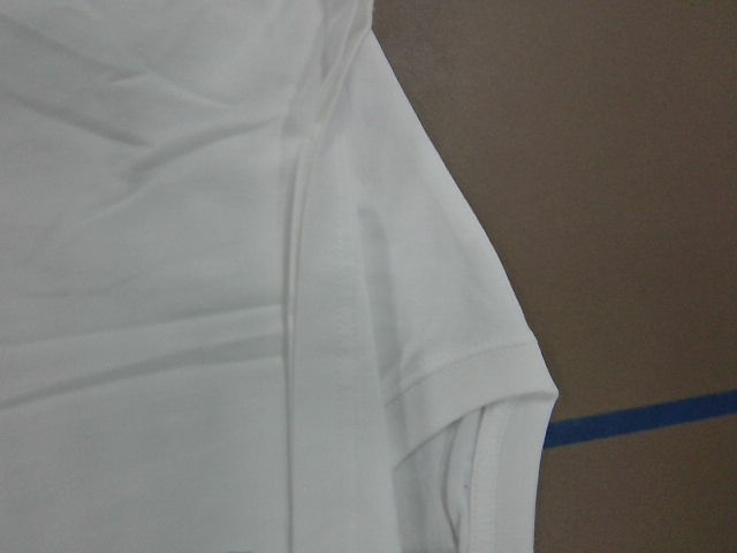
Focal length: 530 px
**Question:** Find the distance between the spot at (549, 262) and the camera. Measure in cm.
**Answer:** 22.8

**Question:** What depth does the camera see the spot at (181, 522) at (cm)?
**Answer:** 19.0

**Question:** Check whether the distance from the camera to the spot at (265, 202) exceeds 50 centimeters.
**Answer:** no

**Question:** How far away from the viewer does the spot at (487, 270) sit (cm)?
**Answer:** 22.2

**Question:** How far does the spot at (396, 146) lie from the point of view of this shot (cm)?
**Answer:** 22.7

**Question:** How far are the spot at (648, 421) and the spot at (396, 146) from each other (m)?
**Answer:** 0.156

